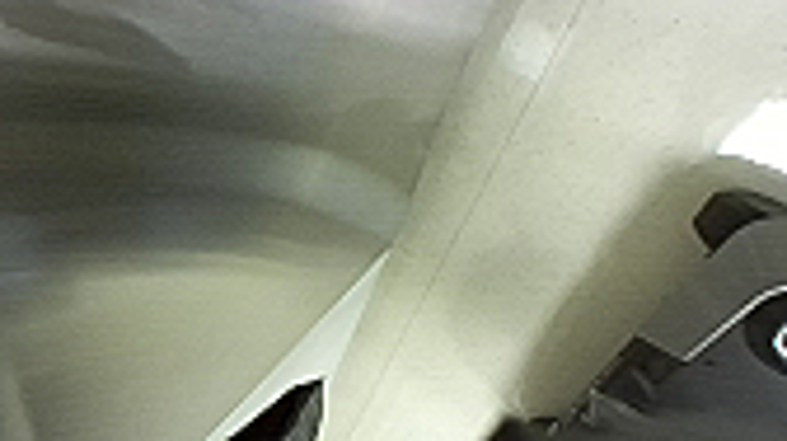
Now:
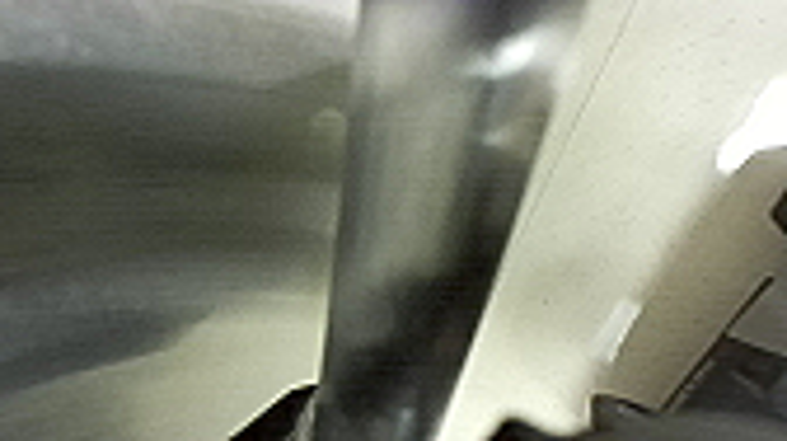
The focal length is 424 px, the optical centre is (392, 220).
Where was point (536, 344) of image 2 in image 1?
[473, 330]
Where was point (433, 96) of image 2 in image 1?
moved
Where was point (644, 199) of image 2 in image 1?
[581, 195]
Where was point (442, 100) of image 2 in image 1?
moved
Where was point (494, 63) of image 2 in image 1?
moved
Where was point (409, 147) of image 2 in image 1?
moved
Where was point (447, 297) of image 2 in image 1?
moved
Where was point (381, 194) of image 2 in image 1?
moved
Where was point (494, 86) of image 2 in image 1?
moved
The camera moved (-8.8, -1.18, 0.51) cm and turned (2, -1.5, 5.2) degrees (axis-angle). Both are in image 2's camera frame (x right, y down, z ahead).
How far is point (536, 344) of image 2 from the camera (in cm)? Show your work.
Same point in image 1: (473, 330)
Lens distortion: small
Without the rotation = (473, 330) rotated by (-2, 1.5, -5.2) degrees = (496, 338)
Parallax in x = 496 - 536 = -40 px
Pixels from centre = 496 - 392 = 104 px
Depth = (focal length · move right - pixels from centre · move ahead) / parallax = (424 · (-8.8) - 104 · 0.51) / (-40) = (-3731.2 - 53.04) / (-40) = -3784.24 / (-40) = 94.6 cm
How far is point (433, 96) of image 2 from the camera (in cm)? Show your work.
Same point in image 1: it moved, so can't triangulate
Estimated depth ≈ 6.7 cm
